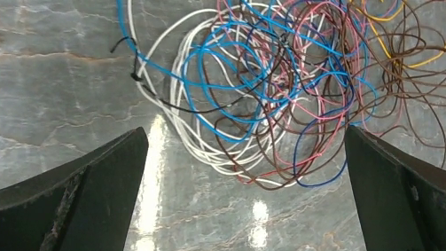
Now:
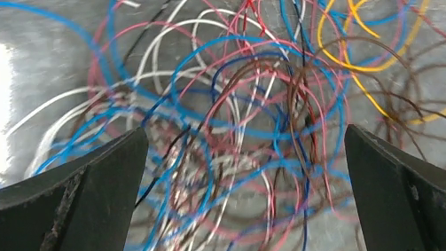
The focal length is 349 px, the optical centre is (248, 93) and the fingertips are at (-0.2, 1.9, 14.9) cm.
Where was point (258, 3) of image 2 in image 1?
out of view
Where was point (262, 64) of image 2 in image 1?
[315, 8]
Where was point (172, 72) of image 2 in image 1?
[263, 4]
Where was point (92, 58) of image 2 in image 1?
out of view
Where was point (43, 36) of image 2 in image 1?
out of view
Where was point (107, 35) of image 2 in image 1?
out of view
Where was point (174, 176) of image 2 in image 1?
[268, 75]
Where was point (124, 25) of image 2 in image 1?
out of view
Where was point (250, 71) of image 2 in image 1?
[308, 11]
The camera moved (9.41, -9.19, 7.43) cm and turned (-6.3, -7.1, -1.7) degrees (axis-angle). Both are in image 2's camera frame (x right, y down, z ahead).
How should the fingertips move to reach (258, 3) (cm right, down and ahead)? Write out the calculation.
Same point in image 1: out of view, so can't triangulate
Depth: about 22.5 cm
Right of the camera = (x - centre x) * depth / focal length = (258 - 248) * 22.5 / 349 = 0.6 cm
Down from the camera = (y - centre y) * depth / focal length = (3 - 93) * 22.5 / 349 = -5.8 cm
Offset = (right, down, depth) - fingertips = (0.6, -5.8, 22.5) - (-0.2, 1.9, 14.9) = (0.8, -7.7, 7.6) cm
Is that point where the fingertips would close? no
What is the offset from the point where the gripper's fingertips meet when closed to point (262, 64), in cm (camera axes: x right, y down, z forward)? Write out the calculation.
Same point in image 1: (315, 8)
Lens distortion: small
With the camera's turn undone = (315, 8) rotated by (6.3, 7.1, 1.7) degrees = (368, -35)
Disparity in x = 368 - 262 = 106 px
Pixels from centre = 368 - 248 = 120 px
Depth = (focal length * move right - pixels from centre * move ahead) / disparity = (349 * 9.41 - 120 * 7.43) / 106 = (3284.09 - 891.6) / 106 = 2392.49 / 106 = 22.6 cm
Right of the camera = (x - centre x) * depth / focal length = (262 - 248) * 22.6 / 349 = 0.9 cm
Down from the camera = (y - centre y) * depth / focal length = (64 - 93) * 22.6 / 349 = -1.9 cm
Offset = (right, down, depth) - fingertips = (0.9, -1.9, 22.6) - (-0.2, 1.9, 14.9) = (1.1, -3.8, 7.7) cm
Is that point where the fingertips would close? no
